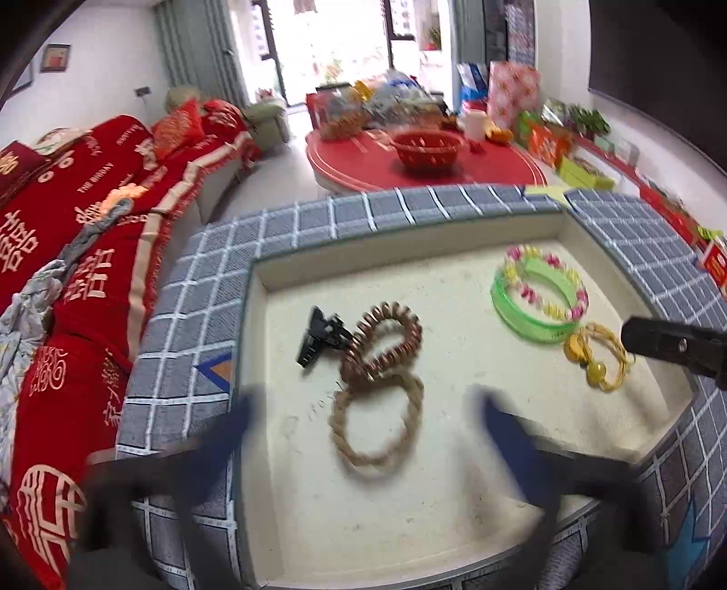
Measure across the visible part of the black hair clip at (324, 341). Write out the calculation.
Actual span ≈ 2.7 cm
Endpoints: (304, 335), (347, 349)
Apparent span = √((347 - 304)² + (349 - 335)²) = 45 px
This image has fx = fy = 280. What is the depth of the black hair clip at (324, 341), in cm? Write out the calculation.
Depth = focal length × actual span / apparent span = 280 × 2.7 / 45 = 16.8 cm
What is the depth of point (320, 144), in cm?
83.3
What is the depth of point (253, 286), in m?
0.192
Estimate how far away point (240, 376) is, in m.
0.140
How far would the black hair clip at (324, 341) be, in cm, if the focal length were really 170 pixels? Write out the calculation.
Depth = focal length × actual span / apparent span = 170 × 2.7 / 45 = 10.2 cm
